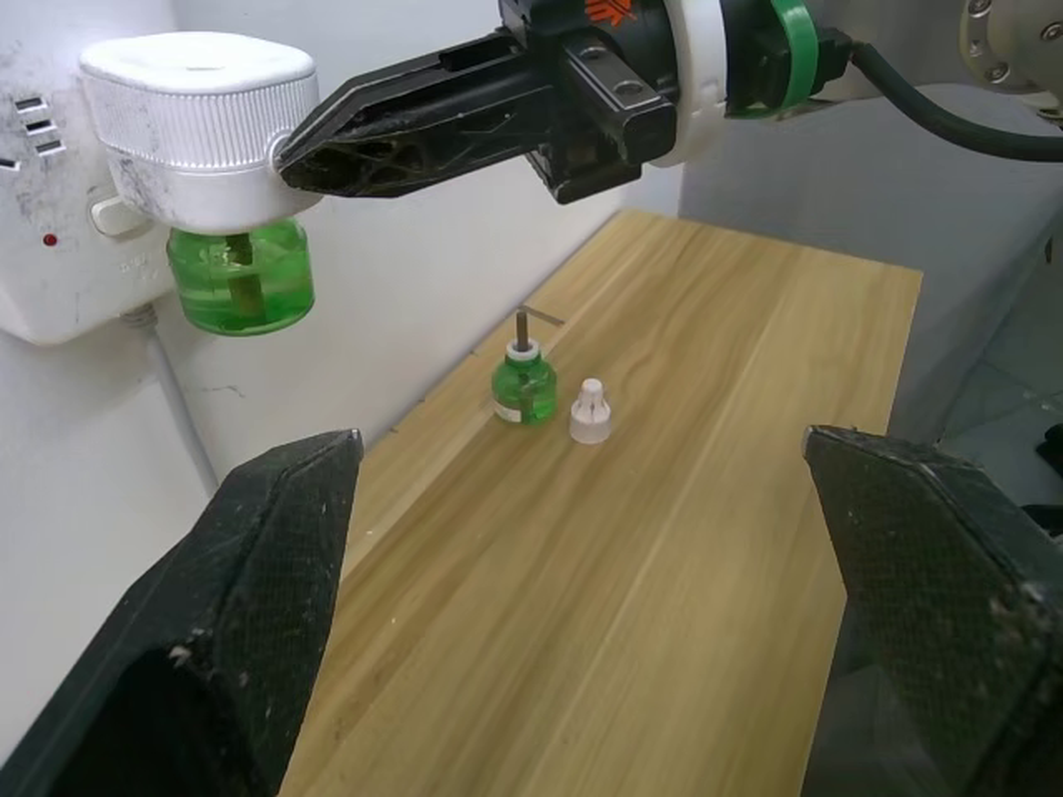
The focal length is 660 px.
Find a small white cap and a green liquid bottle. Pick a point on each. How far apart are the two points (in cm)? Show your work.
Small white cap: pixel (592, 415), depth ≈ 41.6 cm
Green liquid bottle: pixel (244, 283), depth ≈ 19.9 cm
Difference in the image plane ≈ 13.3 cm
Depth difference = 41.6 - 19.9 = 21.7 cm
Distance = √(difference in the image plane² + depth difference²) = √(13.3² + 21.7²) = 25.5 cm
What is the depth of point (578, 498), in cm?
40.1
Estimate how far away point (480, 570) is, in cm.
36.3
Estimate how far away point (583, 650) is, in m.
0.33
